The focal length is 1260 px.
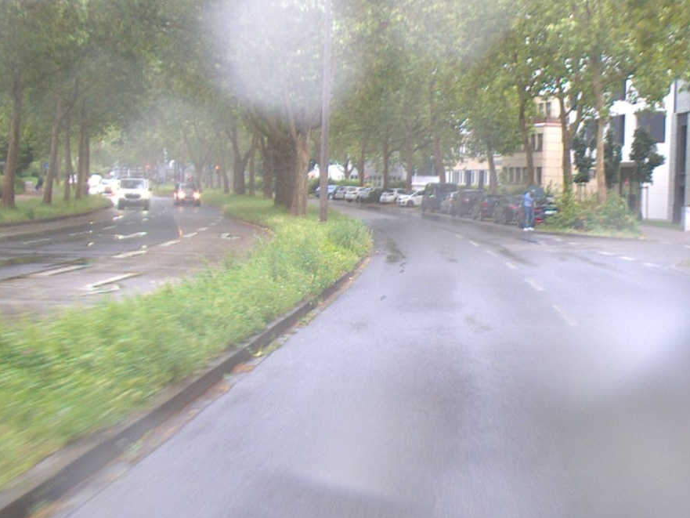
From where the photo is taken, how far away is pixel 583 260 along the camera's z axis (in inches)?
1124

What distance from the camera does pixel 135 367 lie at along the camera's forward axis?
30.7 feet

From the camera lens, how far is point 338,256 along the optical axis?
24.2m

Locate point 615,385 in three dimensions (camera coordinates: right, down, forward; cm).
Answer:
(218, 98, 1013)

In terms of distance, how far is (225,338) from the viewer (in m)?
11.5

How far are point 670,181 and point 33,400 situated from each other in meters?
72.9

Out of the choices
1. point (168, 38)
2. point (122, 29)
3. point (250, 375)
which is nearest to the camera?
point (250, 375)

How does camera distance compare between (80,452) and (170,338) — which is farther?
(170,338)

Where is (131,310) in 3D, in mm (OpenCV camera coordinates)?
(-1890, 435, 11749)

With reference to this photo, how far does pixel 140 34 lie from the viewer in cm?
5133

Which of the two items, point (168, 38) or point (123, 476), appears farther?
point (168, 38)

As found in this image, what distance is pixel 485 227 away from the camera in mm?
68213

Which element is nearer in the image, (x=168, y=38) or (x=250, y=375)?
(x=250, y=375)

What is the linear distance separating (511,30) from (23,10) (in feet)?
83.6

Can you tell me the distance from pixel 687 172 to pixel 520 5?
66.8ft

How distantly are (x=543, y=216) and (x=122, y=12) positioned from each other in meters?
19.3

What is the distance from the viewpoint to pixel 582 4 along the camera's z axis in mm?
55804

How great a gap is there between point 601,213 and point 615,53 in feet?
25.4

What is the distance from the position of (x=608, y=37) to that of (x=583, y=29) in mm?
4135

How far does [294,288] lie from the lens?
654 inches

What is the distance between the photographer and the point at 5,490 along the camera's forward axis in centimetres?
625

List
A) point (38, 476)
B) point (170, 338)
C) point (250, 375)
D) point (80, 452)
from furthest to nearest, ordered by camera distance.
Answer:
point (250, 375)
point (170, 338)
point (80, 452)
point (38, 476)

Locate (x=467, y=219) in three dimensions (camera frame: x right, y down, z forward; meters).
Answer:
(7.33, -2.26, 75.34)
